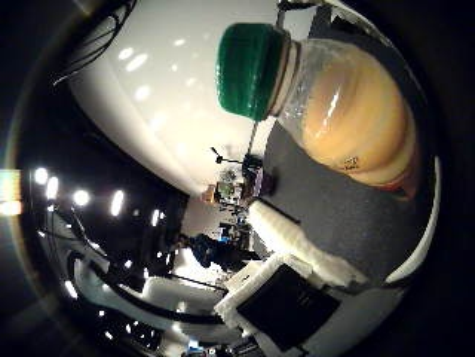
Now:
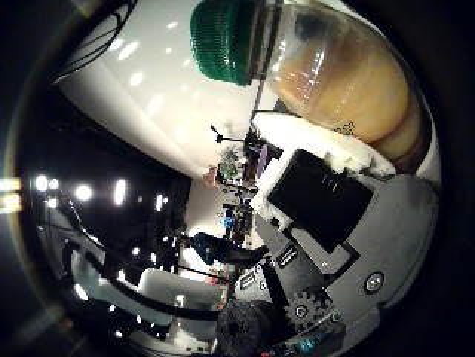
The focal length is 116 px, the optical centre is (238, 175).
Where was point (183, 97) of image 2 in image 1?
[187, 118]
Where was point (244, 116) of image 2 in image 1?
[243, 139]
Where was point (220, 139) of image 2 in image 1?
[220, 159]
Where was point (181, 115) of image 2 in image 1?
[184, 134]
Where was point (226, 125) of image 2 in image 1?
[226, 147]
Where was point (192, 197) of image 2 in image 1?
[188, 214]
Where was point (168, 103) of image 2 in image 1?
[172, 122]
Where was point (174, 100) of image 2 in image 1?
[178, 120]
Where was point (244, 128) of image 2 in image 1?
[242, 150]
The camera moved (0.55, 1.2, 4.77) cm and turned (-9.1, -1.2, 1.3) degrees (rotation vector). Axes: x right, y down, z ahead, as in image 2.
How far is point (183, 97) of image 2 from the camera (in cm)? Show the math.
Same point in image 1: (187, 118)
Lens distortion: too large to triangulate
Estimated depth ≈ 84.6 cm
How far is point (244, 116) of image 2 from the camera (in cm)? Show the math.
Same point in image 1: (243, 139)
Lens distortion: small
Without the rotation = (243, 139) rotated by (9.1, 1.2, -1.3) degrees = (245, 117)
Shift in x = 245 - 244 = 1 px, too small to triangulate
Estimated depth ≈ 101.1 cm
